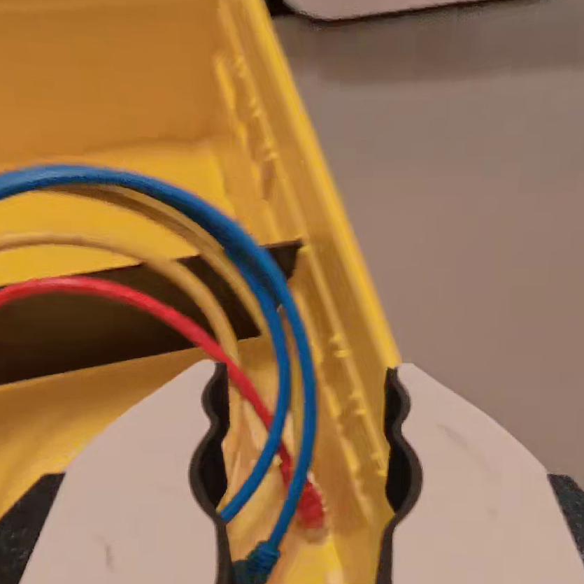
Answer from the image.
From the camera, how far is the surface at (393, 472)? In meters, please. roughly 0.100 m
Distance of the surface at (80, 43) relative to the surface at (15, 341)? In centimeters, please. roughly 14.6 cm
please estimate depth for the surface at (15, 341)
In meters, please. roughly 0.234 m
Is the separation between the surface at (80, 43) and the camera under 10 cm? no
